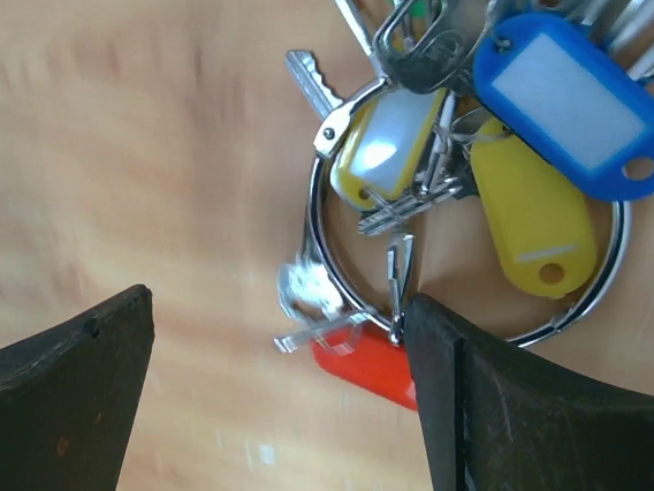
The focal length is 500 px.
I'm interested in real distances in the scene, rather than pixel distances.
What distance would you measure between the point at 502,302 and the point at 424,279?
0.073 feet

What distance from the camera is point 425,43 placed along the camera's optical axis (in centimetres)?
11.8

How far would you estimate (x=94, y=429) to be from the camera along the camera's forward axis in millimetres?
103

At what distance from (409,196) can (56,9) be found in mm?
152

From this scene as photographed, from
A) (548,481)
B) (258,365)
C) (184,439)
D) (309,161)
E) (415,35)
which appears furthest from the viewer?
(184,439)

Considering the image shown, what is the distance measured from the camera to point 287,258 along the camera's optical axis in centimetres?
17.0

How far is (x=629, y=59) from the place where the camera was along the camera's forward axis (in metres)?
0.109

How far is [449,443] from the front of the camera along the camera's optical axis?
0.349ft

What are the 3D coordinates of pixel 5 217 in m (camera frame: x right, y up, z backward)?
(-0.167, 0.015, -0.245)

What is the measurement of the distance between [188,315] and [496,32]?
0.504ft

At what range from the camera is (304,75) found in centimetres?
14.3

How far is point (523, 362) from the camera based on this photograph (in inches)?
3.56

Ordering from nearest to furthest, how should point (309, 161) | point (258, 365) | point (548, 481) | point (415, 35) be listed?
1. point (548, 481)
2. point (415, 35)
3. point (309, 161)
4. point (258, 365)

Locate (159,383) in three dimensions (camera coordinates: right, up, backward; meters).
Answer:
(-0.079, -0.065, -0.229)

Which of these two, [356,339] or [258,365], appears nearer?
[356,339]

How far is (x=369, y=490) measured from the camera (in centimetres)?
18.9

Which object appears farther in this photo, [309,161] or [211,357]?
[211,357]

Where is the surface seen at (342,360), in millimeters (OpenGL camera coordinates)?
(5, -39, -169)

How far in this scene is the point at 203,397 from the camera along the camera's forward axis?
21.7cm

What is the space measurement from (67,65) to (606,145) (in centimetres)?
18.7

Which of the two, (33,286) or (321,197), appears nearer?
(321,197)

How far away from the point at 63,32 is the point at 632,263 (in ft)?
0.668

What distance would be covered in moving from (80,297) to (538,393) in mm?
224
